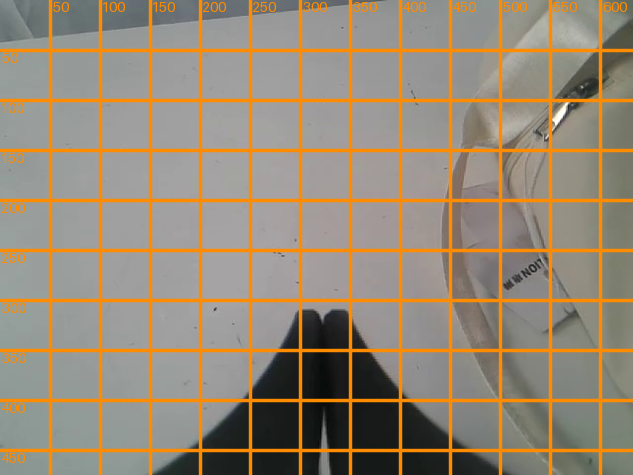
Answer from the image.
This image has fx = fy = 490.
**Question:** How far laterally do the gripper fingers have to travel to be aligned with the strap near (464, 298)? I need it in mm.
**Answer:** Right: 80 mm.

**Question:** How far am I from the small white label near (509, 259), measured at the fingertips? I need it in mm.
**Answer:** Approximately 197 mm.

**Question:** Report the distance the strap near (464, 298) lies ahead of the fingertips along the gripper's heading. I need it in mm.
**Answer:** Approximately 133 mm.

